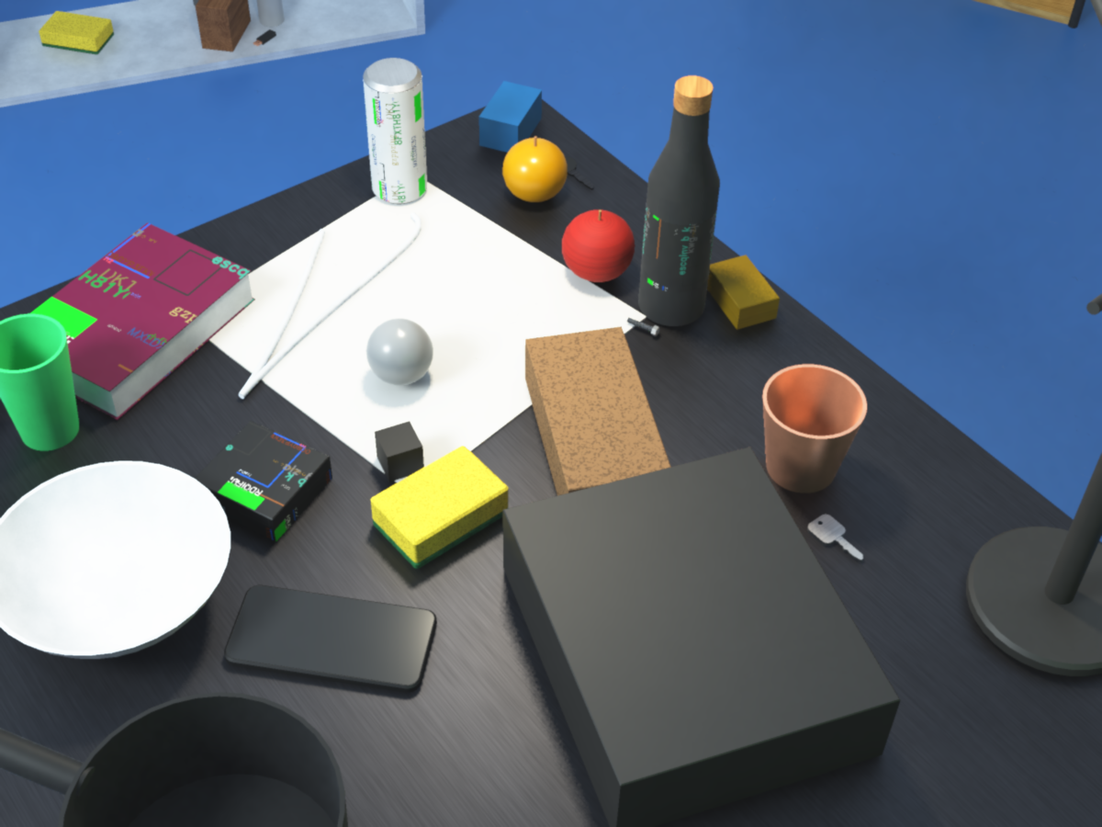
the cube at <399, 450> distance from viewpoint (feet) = 3.9
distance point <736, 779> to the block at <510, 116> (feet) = 2.5
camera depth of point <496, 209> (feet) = 4.8
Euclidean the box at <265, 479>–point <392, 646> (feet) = 0.6
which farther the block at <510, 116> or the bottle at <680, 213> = block
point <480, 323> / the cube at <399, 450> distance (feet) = 0.6
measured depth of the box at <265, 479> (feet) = 3.9
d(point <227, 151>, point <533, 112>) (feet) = 3.9
